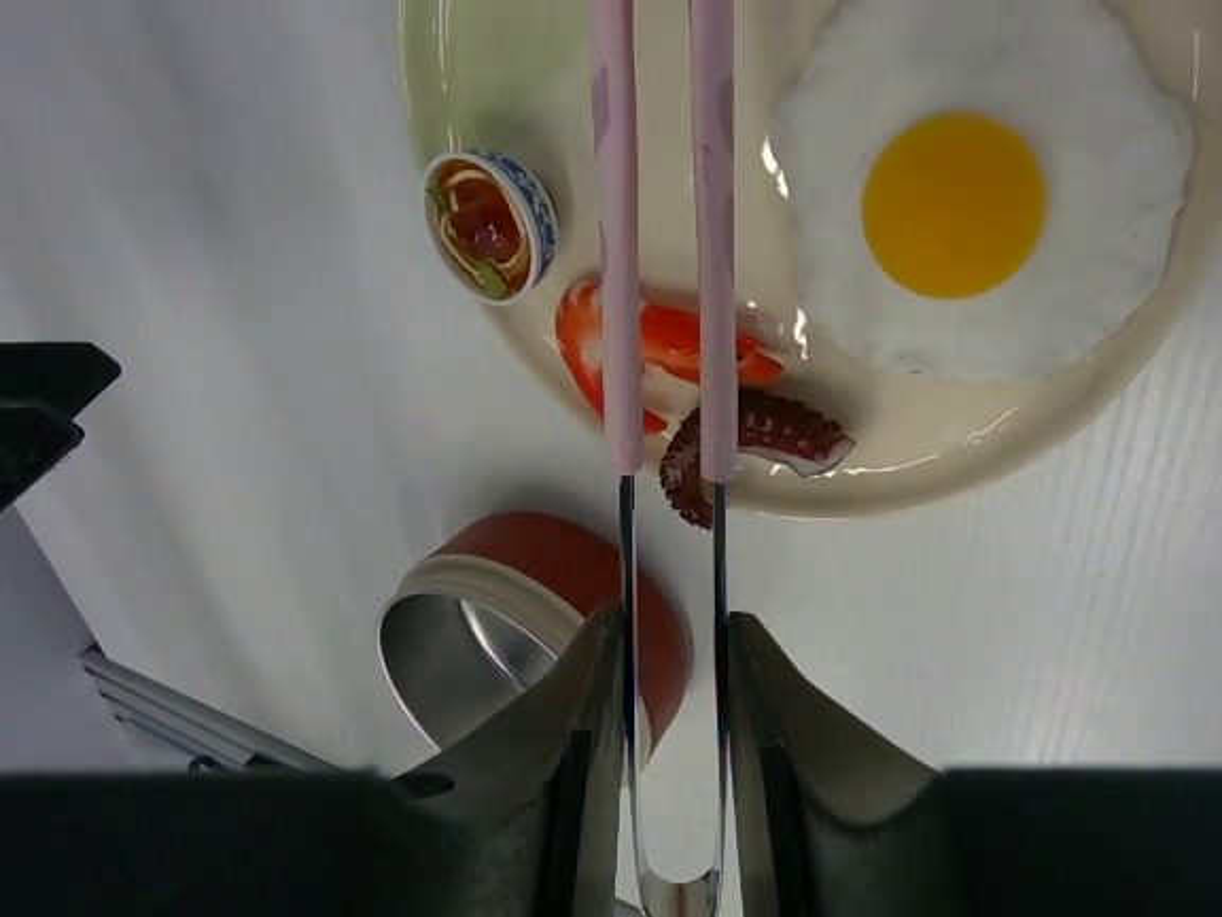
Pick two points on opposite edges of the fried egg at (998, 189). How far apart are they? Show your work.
True span: about 8.4 cm
Opposite edges: (783, 189), (1182, 189)
Span in pixels = 1182 - 783 = 399 px
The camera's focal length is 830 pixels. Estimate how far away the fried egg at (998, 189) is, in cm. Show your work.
Depth = focal length * true span / span in pixels = 830 * 8.4 / 399 = 17.5 cm
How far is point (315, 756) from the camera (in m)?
0.566
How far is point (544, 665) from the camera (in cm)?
35.9
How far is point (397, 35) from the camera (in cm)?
23.8
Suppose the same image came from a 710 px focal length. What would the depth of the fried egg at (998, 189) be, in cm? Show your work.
Depth = focal length * true span / span in pixels = 710 * 8.4 / 399 = 14.9 cm
